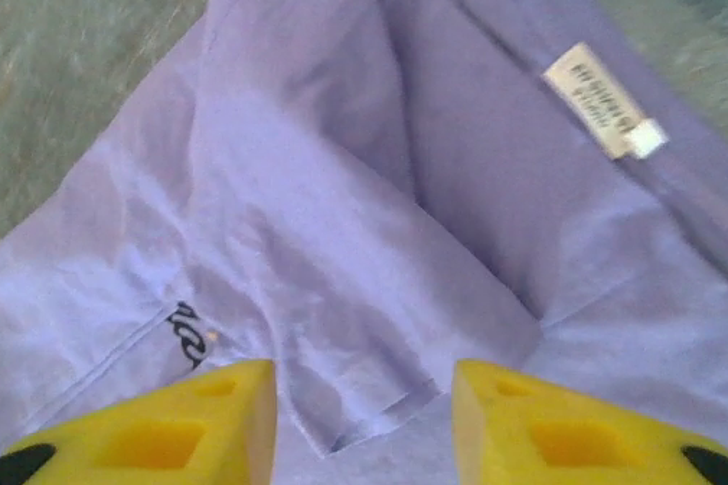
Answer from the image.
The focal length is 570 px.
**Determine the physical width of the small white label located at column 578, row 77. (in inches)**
Roughly 0.7 in.

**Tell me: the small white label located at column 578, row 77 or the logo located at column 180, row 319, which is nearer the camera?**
The small white label.

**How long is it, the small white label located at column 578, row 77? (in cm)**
Roughly 4.5 cm.

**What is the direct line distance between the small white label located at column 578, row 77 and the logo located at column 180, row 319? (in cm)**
Roughly 22.1 cm.

